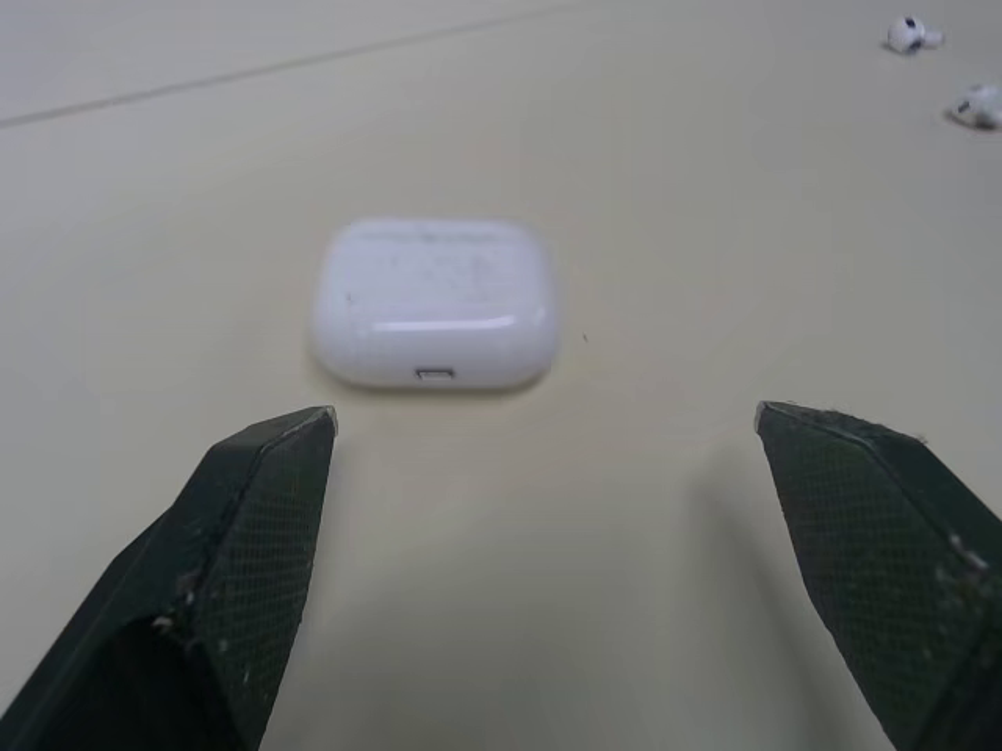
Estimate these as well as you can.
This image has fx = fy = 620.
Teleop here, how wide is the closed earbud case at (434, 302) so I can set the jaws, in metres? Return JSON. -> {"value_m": 0.051}
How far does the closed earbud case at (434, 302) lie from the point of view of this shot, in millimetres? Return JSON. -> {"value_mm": 124}
